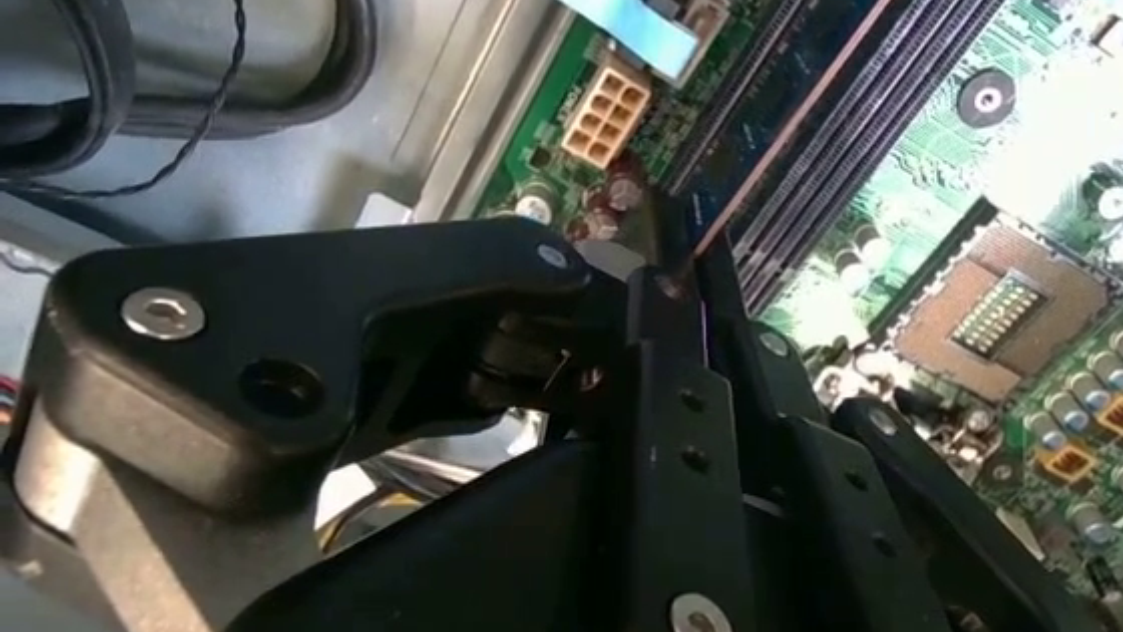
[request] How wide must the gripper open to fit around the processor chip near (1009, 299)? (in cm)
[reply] 3.9 centimetres
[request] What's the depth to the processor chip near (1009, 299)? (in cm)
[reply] 18.5 centimetres
